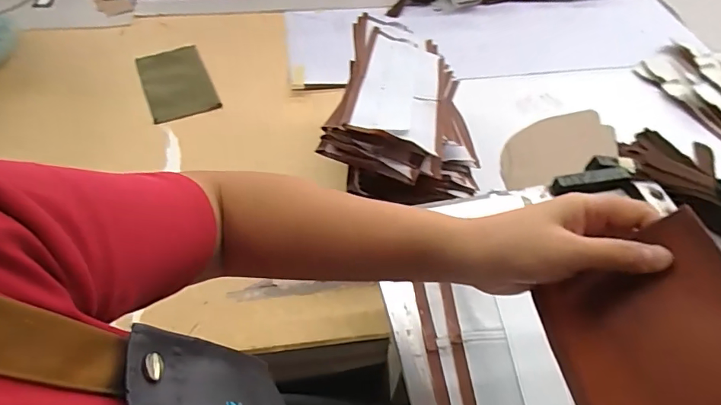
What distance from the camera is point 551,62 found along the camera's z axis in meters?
0.892

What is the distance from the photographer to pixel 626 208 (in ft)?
0.918

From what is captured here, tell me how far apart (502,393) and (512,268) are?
14.0 centimetres

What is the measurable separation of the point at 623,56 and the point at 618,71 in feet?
0.145

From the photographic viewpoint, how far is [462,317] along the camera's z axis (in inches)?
15.87

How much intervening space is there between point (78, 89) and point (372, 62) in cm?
52.6

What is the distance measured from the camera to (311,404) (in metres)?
0.528

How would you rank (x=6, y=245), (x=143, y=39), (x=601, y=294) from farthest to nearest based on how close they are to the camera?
(x=143, y=39), (x=601, y=294), (x=6, y=245)

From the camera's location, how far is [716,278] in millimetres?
245

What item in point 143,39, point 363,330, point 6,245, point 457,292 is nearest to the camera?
point 6,245

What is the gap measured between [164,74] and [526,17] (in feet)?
2.456

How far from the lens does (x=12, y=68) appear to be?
78.6 centimetres

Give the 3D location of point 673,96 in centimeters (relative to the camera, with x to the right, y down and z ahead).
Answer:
(54.3, -18.4, 81.8)

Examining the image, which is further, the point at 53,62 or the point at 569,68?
the point at 569,68

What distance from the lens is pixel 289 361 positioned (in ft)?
1.811

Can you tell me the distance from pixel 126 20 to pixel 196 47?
0.185 m

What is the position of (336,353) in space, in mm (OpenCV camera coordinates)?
(-28, 180, 556)

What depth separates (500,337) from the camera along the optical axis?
15.63 inches

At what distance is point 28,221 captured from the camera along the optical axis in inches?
8.00

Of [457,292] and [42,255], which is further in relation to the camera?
[457,292]

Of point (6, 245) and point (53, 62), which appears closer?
point (6, 245)

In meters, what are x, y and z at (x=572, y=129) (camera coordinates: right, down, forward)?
(0.343, -0.118, 0.761)

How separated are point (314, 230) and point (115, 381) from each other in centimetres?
16.0
